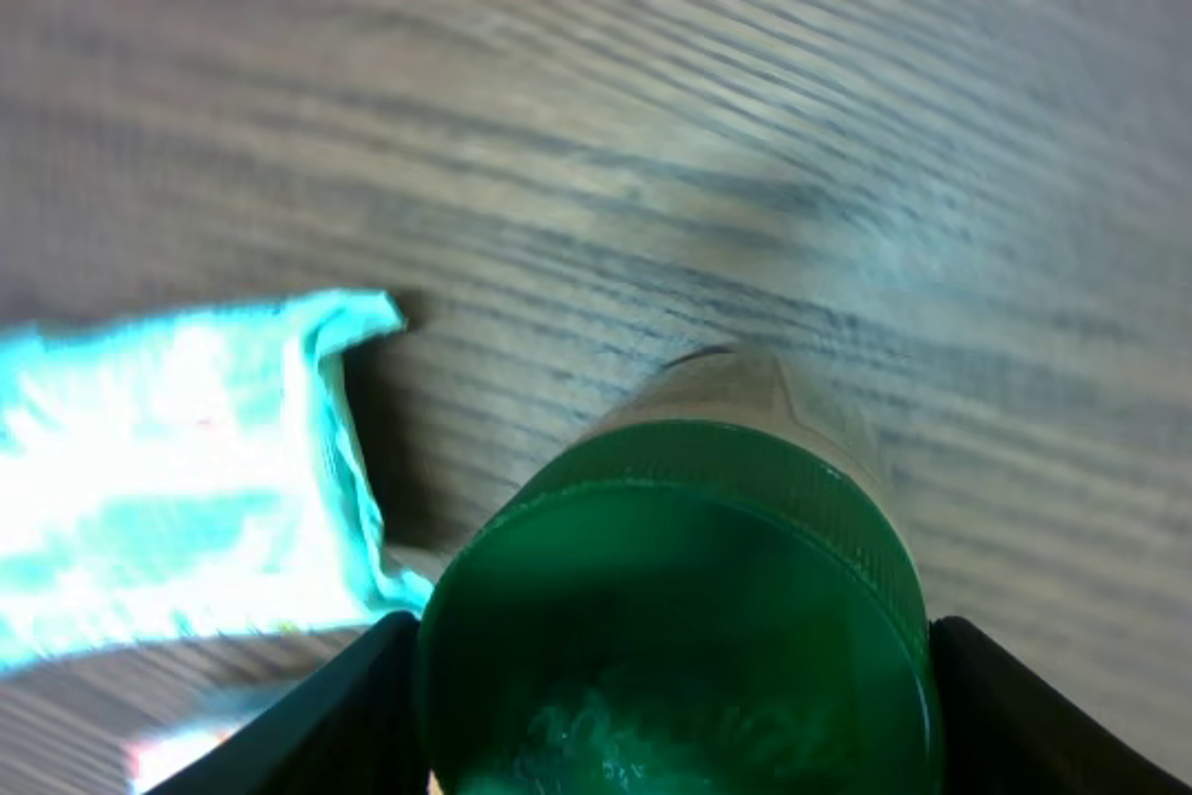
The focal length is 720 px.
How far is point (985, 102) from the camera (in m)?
0.156
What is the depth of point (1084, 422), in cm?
16.3
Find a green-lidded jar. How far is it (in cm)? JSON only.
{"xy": [672, 637], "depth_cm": 6.9}
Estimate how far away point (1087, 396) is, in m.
0.163
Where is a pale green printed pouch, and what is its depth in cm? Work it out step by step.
Pixel: (190, 515)
Edges: (179, 313), (216, 631)
Size in the image = sqrt((216 - 179)**2 + (631 - 313)**2) = 320 px
Real size ~ 6.7 cm
Depth = focal length * real size / size in the image = 720 * 6.7 / 320 = 15.1 cm
